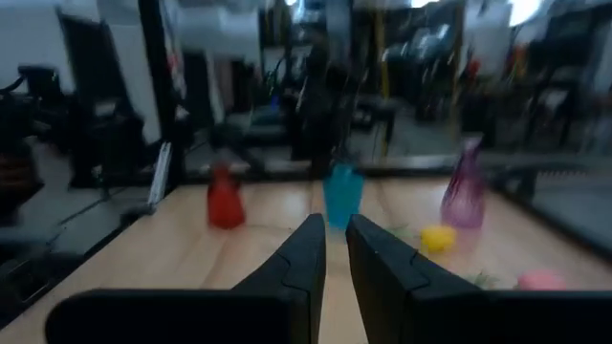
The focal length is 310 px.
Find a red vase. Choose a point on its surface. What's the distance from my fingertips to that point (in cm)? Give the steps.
Where the fingertips would meet: pixel (339, 225), depth ≈ 10.9 cm
Red vase: pixel (226, 210), depth ≈ 53.0 cm
Forward = object depth − fingertip depth = 53.0 − 10.9 = 42.1 cm
Right of the fingertips ≈ -15.2 cm
Down from the fingertips ≈ 4.6 cm
Total distance = √(forward² + right² + down²) = √(42.1² + (-15.2)² + 4.6²) = 45.0 cm
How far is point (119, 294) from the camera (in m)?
0.035
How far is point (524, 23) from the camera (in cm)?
388.4
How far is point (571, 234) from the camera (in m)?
0.454
